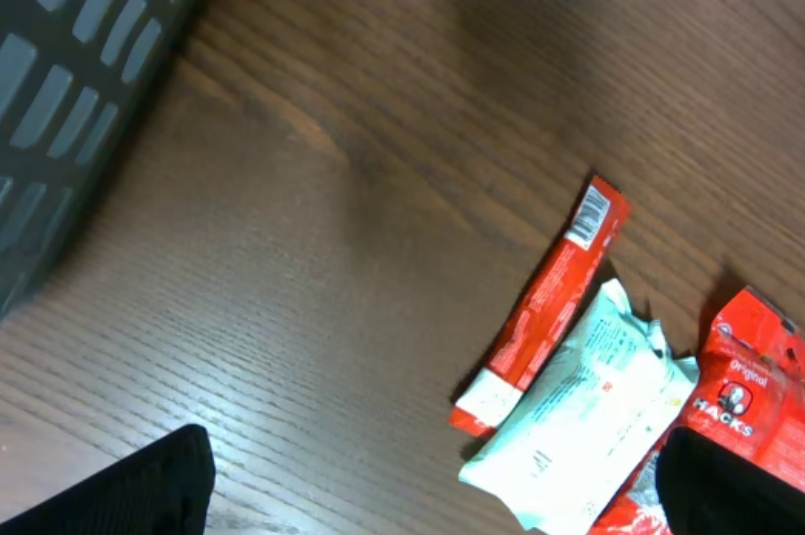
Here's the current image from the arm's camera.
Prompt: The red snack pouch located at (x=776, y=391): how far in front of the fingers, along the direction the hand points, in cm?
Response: around 14.8 centimetres

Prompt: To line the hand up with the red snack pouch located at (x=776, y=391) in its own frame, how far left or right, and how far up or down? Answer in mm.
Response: 191 millimetres to the right; 104 millimetres down

